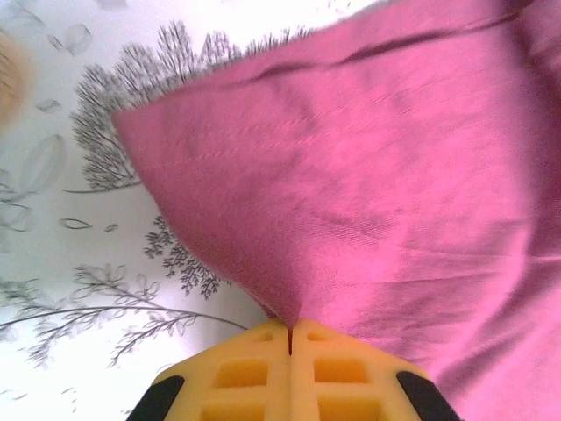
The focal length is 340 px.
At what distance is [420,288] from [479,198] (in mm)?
39

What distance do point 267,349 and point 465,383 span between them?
9.7cm

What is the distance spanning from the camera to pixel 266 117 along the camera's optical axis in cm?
10.9

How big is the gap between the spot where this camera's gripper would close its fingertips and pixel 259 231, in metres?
0.035

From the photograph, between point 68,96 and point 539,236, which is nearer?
point 68,96

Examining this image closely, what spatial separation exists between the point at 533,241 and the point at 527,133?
0.040 metres

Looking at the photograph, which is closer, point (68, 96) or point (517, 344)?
point (68, 96)

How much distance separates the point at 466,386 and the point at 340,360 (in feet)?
0.291

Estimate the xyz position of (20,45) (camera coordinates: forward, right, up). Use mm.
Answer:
(102, -79, 50)

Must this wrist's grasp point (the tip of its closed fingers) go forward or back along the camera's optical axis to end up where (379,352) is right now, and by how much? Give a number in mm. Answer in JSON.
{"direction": "back", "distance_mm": 21}

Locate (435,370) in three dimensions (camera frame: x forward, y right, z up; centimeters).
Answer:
(12.6, 5.6, -5.9)

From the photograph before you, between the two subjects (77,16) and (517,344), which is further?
(517,344)

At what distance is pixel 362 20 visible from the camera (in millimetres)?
112

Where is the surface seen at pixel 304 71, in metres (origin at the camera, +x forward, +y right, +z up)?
(0.109, 0.007, 0.045)

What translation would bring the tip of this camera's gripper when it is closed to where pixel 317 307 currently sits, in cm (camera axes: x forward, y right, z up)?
(2.3, 1.0, 0.1)

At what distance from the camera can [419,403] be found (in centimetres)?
5.5

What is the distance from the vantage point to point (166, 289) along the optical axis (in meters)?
0.116

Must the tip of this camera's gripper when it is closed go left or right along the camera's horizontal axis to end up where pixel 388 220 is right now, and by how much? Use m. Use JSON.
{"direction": "right", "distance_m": 0.035}

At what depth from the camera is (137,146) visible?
0.355 ft

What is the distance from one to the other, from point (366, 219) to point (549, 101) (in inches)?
3.08

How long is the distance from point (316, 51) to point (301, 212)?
53mm

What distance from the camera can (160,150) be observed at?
4.26 inches

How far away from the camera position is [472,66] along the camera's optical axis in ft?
0.383

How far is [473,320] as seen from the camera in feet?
0.409

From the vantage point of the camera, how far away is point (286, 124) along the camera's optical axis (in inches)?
4.30
